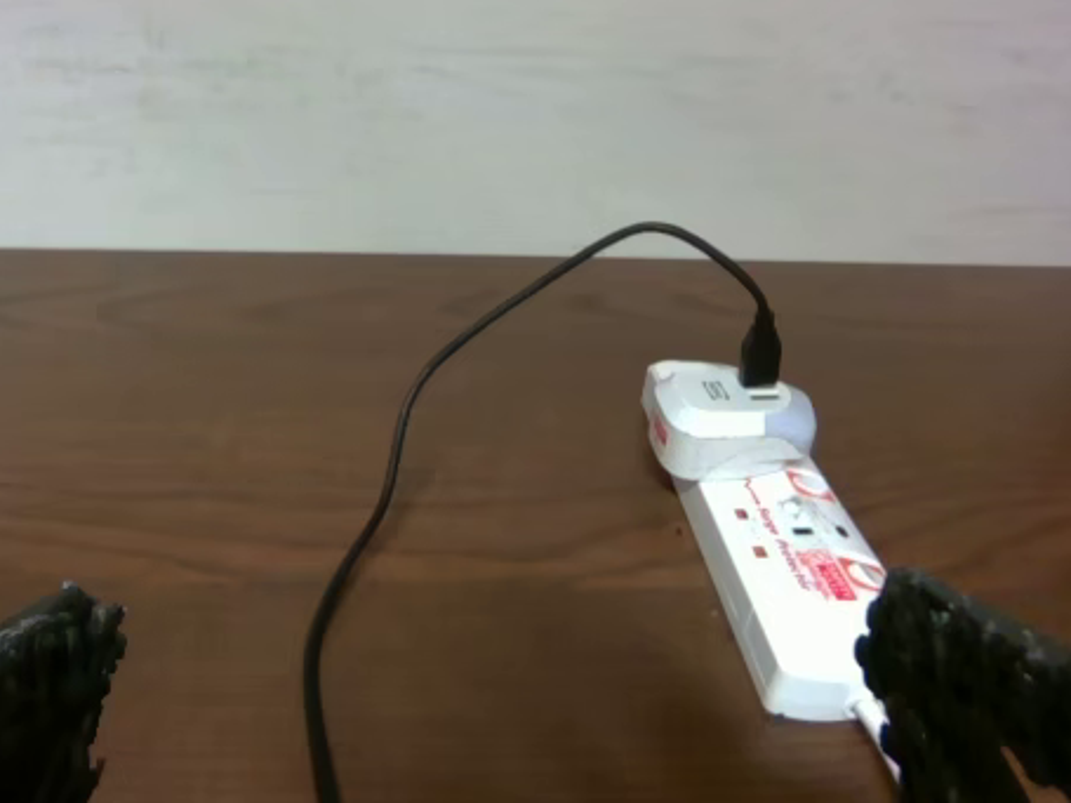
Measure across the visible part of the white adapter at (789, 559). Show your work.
Real size ≈ 15.6 cm
Opposite edges: (705, 363), (856, 714)
Size in the image = √((856 - 705)² + (714 - 363)²) = 382 px
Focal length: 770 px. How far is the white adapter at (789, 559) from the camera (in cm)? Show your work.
Depth = focal length · real size / size in the image = 770 · 15.6 / 382 = 31.4 cm
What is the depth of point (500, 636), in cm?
29.9
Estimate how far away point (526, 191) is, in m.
0.60
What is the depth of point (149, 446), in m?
0.40
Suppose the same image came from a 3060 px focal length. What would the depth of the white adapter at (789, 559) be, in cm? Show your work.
Depth = focal length · real size / size in the image = 3060 · 15.6 / 382 = 125.0 cm
